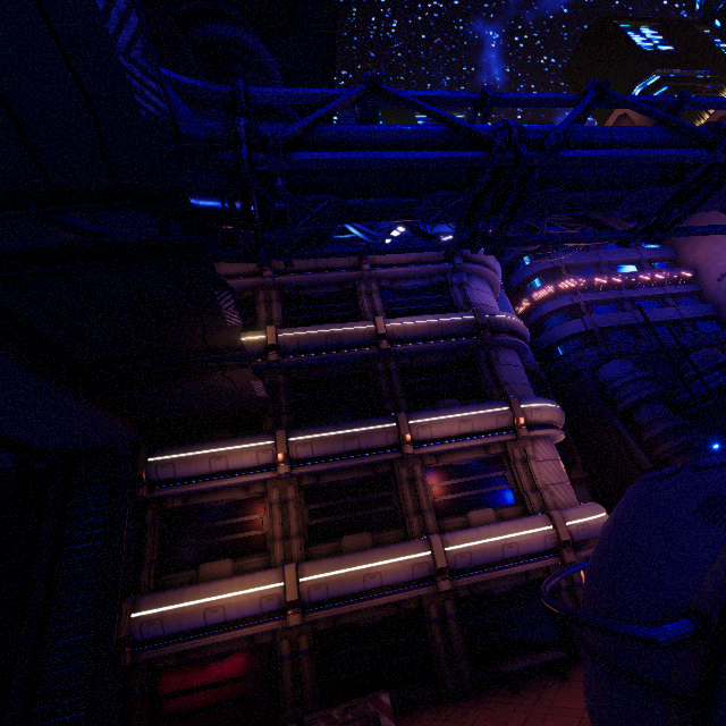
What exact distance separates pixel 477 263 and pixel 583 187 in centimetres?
1173

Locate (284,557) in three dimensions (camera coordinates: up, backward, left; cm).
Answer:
(-685, -1279, 278)

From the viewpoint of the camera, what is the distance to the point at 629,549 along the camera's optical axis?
179 inches

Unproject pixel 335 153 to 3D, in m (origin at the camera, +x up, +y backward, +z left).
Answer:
(3.56, -6.17, 0.47)

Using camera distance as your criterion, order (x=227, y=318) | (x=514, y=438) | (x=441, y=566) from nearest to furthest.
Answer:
1. (x=227, y=318)
2. (x=441, y=566)
3. (x=514, y=438)

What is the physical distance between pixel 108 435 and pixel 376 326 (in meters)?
10.8

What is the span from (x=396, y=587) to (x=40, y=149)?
1405 centimetres

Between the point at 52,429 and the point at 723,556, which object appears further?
the point at 52,429

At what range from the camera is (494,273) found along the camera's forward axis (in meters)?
20.6

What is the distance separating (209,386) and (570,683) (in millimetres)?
14362

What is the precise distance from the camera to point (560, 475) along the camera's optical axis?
15.9 meters

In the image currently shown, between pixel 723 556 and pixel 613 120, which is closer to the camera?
pixel 723 556

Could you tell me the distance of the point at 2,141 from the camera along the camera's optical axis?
4484mm

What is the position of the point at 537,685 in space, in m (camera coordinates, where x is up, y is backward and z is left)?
(-10.07, -11.33, -5.43)

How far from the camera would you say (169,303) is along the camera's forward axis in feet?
25.1

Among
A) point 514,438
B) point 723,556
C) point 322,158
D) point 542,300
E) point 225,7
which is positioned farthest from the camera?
point 542,300

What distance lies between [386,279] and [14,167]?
15.7 meters

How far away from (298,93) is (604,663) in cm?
992

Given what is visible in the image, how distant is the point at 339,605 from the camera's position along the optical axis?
12.0m

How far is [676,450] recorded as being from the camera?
20453 mm

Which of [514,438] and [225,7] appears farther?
[225,7]

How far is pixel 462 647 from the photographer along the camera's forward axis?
12.3 meters

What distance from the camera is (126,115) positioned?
14.5 ft
